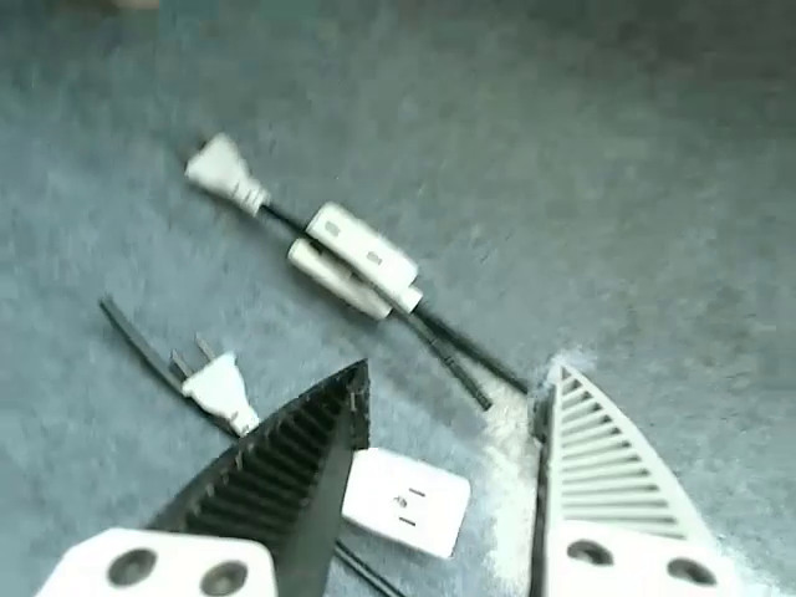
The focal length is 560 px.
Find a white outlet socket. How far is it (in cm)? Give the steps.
Pixel: (404, 503)
Edge pixels: (390, 538), (418, 462)
Span in pixels = √((418 − 390)² + (538 − 462)²) = 81 px
True span ≈ 3.1 cm
Depth = focal length × true span / span in pixels = 560 × 3.1 / 81 = 21.4 cm
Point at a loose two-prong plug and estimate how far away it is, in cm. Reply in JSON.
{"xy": [218, 388], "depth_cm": 23.9}
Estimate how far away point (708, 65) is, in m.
0.260
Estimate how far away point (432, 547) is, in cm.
21.7
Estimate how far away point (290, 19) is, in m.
0.263
